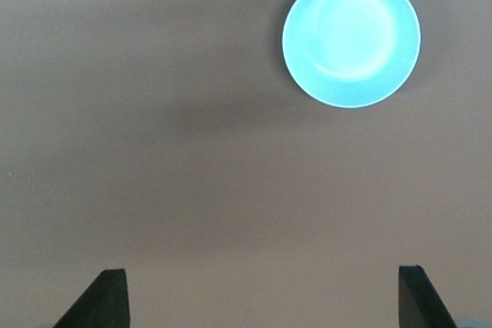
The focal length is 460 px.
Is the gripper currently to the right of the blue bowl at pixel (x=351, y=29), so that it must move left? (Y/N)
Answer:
N
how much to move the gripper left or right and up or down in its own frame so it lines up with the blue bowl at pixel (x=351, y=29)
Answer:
right 0.068 m; up 0.102 m
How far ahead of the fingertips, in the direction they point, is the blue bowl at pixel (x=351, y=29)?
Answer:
0.289 m
